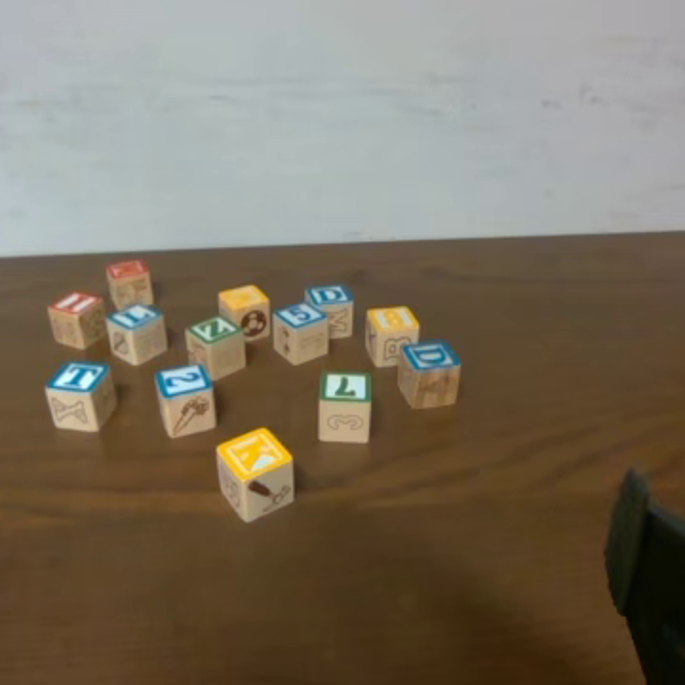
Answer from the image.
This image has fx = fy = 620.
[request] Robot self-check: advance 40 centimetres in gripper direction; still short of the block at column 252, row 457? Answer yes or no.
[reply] No.
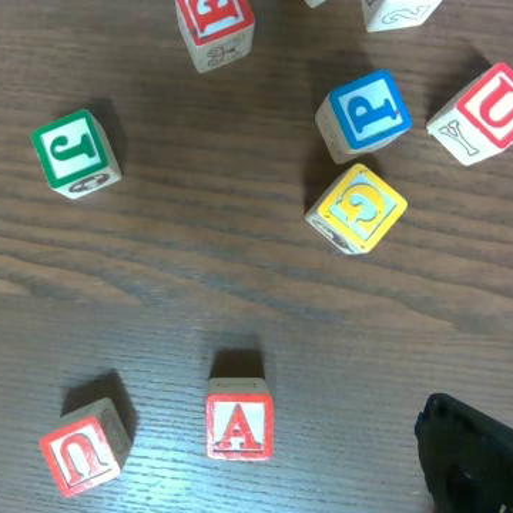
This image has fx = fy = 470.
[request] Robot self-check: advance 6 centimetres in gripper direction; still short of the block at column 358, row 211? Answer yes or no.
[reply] Yes.
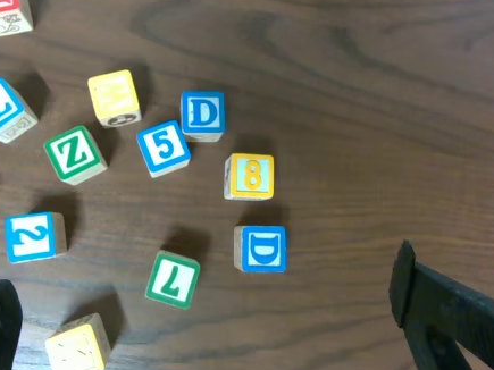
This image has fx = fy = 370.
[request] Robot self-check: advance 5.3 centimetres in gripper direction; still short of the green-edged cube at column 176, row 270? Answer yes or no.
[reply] Yes.
